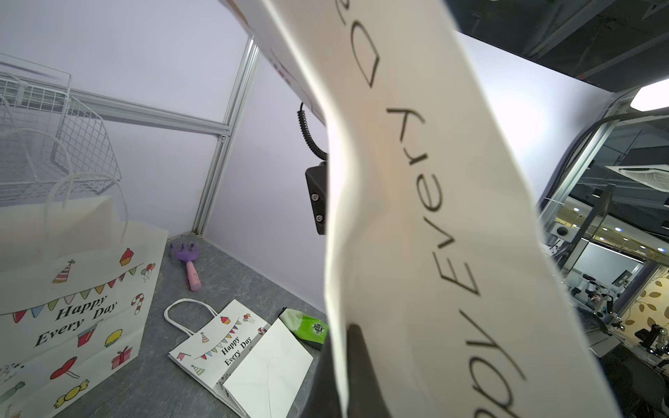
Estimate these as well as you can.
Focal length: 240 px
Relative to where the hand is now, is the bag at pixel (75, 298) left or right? left
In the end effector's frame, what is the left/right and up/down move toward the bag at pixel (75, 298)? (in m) left 0.345 metres, then down 0.153 metres
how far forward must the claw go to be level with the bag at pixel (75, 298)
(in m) 0.162 metres
